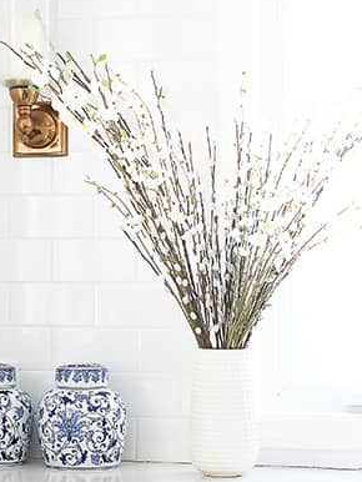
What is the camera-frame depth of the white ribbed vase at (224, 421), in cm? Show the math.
Edges: (225, 350), (224, 477)
Actual size parallel to the image plane: about 27.4 cm
Size in the image = sqrt((225 - 224)^2 + (477 - 350)^2) = 127 px
Focal length: about 1400 px
Depth = focal length * actual size / size in the image = 1400 * 27.4 / 127 = 302.0 cm
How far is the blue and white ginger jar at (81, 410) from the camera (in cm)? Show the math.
Edges: (81, 363), (81, 470)
Actual size parallel to the image plane: about 23.6 cm
Size in the image = 470 - 363 = 107 px
Depth = focal length * actual size / size in the image = 1400 * 23.6 / 107 = 308.8 cm
